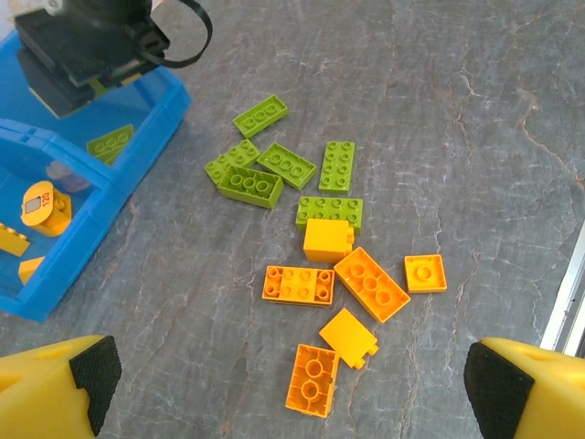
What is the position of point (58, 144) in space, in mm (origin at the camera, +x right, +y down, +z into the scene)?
(-225, -75, 348)

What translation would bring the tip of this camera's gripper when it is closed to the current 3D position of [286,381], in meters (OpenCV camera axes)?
(-0.002, 0.104, 0.214)

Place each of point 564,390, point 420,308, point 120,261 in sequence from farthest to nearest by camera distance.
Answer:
point 120,261, point 420,308, point 564,390

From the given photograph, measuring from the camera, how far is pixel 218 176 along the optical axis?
16.22 inches

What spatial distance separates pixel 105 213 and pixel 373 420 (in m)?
0.330

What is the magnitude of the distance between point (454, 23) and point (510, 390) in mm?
527

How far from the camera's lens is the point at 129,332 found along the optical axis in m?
0.356

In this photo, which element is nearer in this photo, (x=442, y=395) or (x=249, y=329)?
(x=442, y=395)

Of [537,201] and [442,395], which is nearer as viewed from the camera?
[442,395]

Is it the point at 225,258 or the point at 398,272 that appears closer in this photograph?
the point at 398,272

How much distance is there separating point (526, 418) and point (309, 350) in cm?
23.3

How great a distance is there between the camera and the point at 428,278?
31.3 cm

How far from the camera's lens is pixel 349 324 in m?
0.305

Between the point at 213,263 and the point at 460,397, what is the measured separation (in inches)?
9.87

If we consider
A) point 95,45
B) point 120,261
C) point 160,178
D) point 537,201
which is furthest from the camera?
point 160,178

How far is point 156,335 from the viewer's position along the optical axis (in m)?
0.349

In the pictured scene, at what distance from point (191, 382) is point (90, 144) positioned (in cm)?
32.8

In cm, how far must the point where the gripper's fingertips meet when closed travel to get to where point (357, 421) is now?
23.4

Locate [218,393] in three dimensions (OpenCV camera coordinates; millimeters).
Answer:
(-61, 152, 313)

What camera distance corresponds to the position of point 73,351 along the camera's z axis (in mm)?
79

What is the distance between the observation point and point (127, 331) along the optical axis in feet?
1.171

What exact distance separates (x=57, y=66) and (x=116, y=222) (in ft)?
0.636

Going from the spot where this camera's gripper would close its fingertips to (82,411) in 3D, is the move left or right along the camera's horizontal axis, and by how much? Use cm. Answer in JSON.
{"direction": "left", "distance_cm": 4.7}

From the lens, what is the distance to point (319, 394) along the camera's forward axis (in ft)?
0.896

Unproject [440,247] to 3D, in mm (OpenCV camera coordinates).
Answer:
(143, 25, 337)

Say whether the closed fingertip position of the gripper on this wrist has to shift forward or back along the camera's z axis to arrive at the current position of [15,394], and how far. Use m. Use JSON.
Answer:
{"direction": "back", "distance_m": 0.032}

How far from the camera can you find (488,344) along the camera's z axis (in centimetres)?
8.5
